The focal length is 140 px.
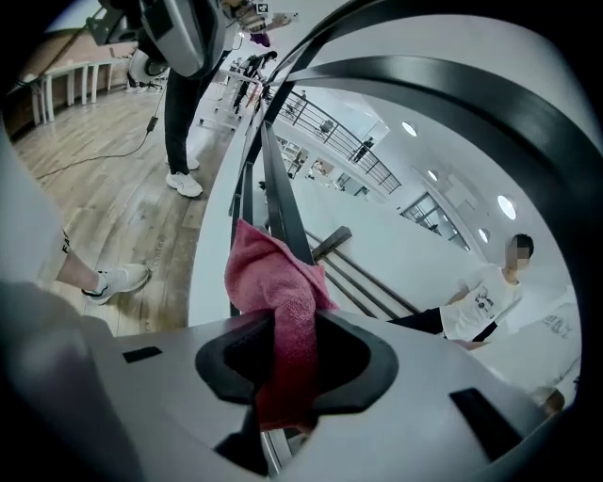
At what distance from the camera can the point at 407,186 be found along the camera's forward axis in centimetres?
635.1

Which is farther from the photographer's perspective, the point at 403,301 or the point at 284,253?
the point at 403,301

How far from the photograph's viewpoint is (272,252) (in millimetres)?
112

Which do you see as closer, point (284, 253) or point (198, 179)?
point (284, 253)

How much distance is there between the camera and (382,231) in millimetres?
1559

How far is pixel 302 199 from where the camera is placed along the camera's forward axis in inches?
124.17

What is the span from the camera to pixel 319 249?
7.275 ft

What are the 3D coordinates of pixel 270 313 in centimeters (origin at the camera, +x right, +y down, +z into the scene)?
(-1.9, 5.3, 9.2)

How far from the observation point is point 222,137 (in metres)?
1.481

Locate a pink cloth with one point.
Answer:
(274, 278)

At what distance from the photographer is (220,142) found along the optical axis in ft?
4.573

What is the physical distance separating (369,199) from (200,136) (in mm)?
8873

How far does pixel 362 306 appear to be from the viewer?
1.525 metres

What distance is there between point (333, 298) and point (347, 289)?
26.4 cm

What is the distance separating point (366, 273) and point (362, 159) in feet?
18.663

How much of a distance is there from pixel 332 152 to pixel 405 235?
14.636 feet

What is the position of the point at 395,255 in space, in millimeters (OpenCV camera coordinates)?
(1052, 185, 1377)

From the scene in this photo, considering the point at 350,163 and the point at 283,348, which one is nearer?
the point at 283,348

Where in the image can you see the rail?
(280, 193)
